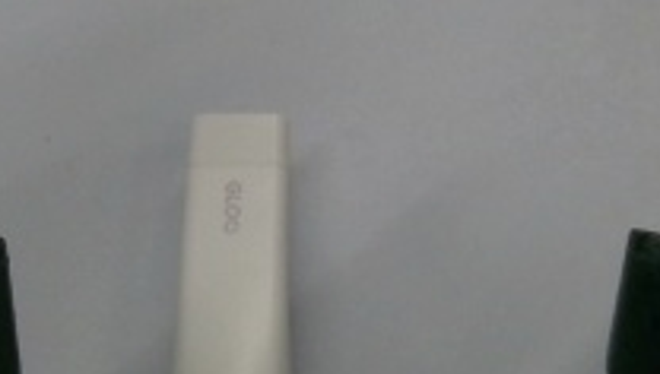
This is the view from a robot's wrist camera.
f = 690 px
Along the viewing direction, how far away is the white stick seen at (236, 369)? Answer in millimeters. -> Its depth is about 112 mm.
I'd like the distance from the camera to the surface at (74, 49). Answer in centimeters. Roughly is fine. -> About 16 cm from the camera.
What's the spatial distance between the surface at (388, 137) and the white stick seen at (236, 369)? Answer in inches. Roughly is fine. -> Somewhere around 3 in.
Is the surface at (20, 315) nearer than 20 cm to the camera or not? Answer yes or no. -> Yes
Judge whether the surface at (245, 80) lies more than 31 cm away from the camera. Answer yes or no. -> No
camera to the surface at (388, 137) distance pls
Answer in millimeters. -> The depth is 158 mm.
